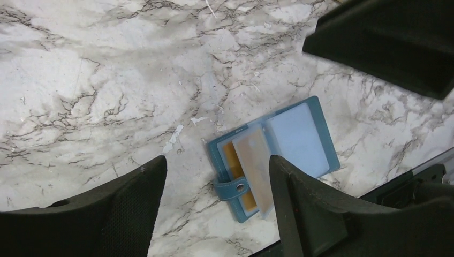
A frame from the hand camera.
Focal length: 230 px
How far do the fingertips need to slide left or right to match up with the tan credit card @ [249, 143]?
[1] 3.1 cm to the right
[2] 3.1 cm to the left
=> [1] 3.1 cm to the right
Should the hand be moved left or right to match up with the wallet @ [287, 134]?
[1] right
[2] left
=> [1] right
